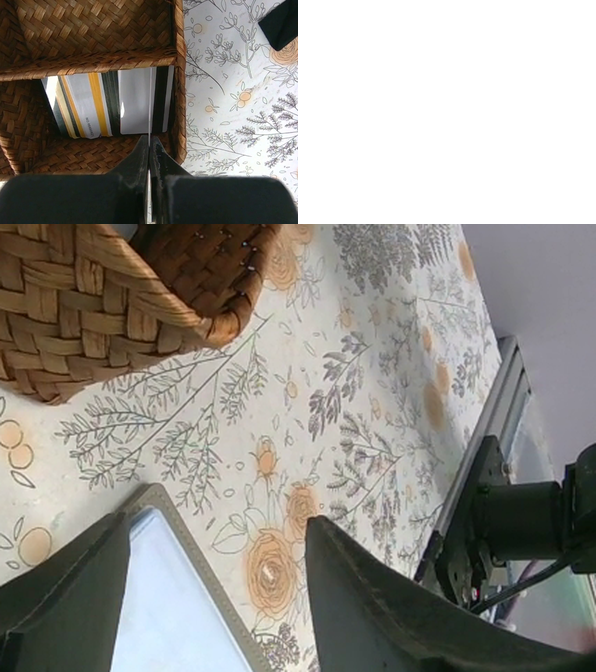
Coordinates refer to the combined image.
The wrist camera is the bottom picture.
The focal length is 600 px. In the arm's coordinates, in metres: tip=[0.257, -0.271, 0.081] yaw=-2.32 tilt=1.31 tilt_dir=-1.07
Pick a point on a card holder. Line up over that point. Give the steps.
Card holder: pixel (184, 665)
Going straight down, the gripper lands at: (49, 547)
Error right in the picture ~ 0.055 m
Error up in the picture ~ -0.039 m
Picture right, in the arm's axes = (cos(yaw), sin(yaw)) = (cos(-2.32), sin(-2.32)) = (-0.681, -0.732)
Picture up, in the arm's axes = (-sin(yaw), cos(yaw)) = (0.732, -0.681)
Move = error right * picture right + error up * picture up = 0.055 * (-0.681, -0.732) + (-0.039) * (0.732, -0.681) = (-0.066, -0.014) m
New position = tip + move = (0.257, -0.271) + (-0.066, -0.014) = (0.191, -0.285) m
Distance to move = sqrt((-0.066)**2 + (-0.014)**2) = 0.067 m
Lined up already (within 0.02 m)? 0.067 >= 0.02, so no
